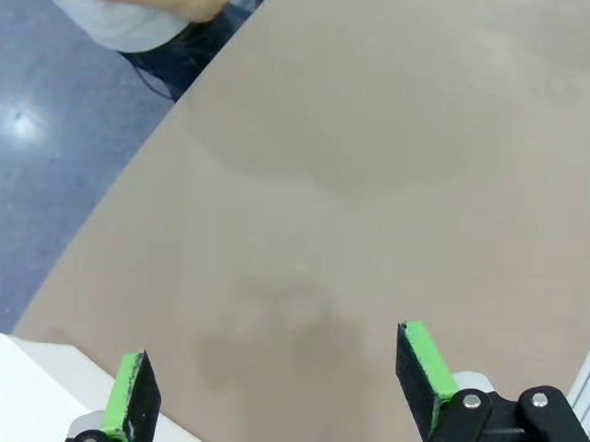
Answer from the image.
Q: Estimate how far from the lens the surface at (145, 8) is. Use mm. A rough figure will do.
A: 572
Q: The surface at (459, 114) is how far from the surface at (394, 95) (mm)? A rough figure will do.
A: 85
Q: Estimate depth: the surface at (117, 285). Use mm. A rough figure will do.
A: 487
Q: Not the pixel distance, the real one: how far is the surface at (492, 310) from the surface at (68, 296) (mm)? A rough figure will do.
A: 498
